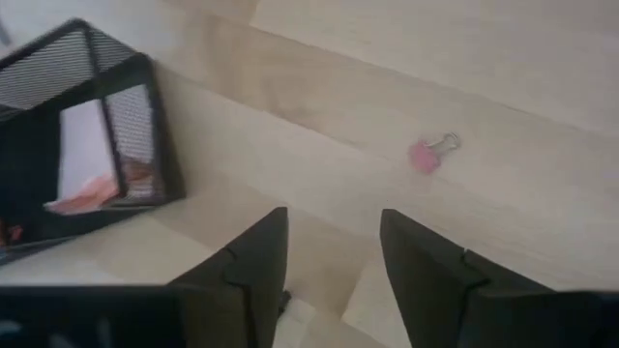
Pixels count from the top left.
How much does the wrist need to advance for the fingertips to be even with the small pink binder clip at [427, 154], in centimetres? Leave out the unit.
6.7
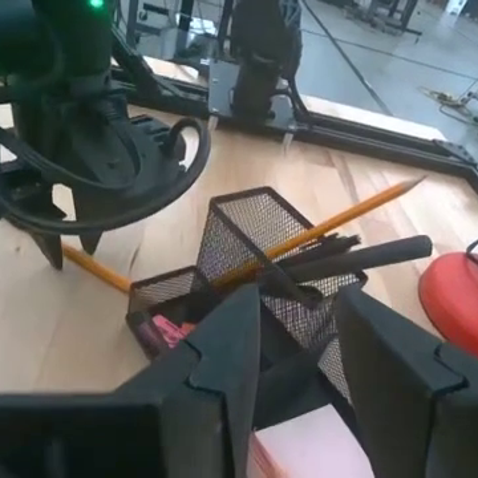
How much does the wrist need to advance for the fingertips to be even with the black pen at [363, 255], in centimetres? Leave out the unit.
9.5
